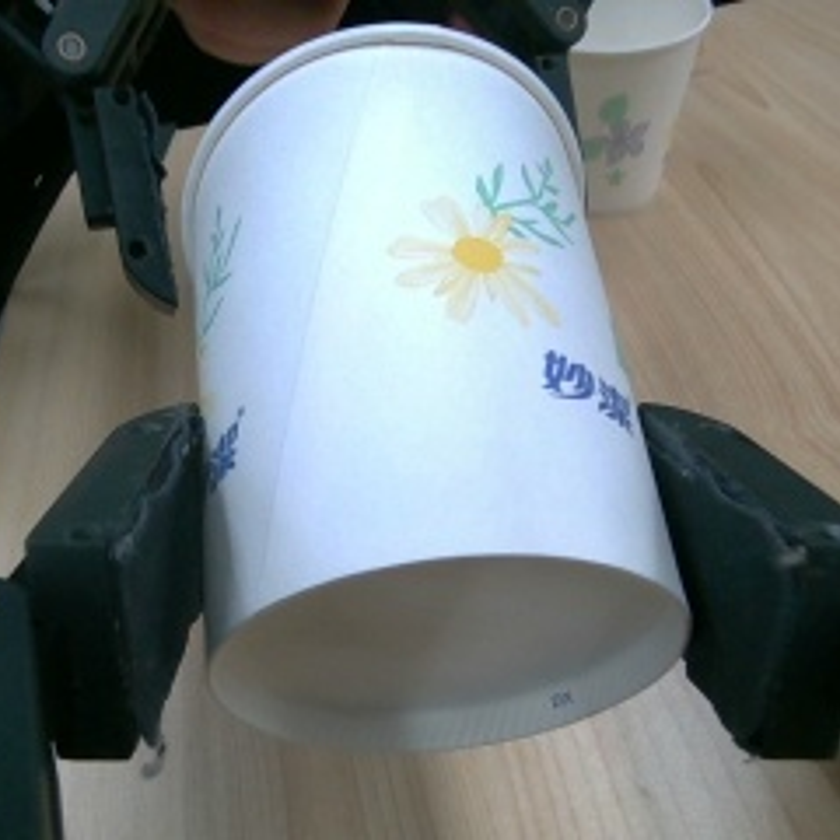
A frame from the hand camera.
<question>Teleop here, how wide is the cup so I can set the jaws (mm)? Digits only.</question>
<answer>47</answer>
<question>Give me the range from the camera to the cup. In mm, please. Digits only.</question>
<answer>76</answer>
<question>Quick question, how long is the cup (mm)? Digits only.</question>
<answer>91</answer>
